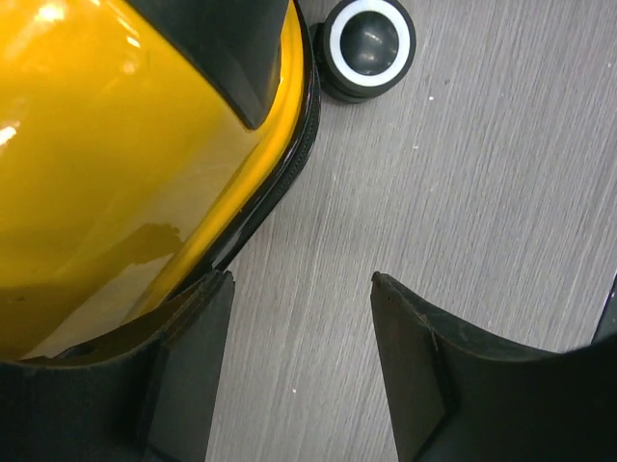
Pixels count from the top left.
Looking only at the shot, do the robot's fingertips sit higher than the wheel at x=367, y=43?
No.
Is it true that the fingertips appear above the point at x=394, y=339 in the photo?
Yes.
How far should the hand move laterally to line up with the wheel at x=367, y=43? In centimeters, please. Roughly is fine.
Right 4 cm.
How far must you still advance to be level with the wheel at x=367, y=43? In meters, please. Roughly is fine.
0.13 m.
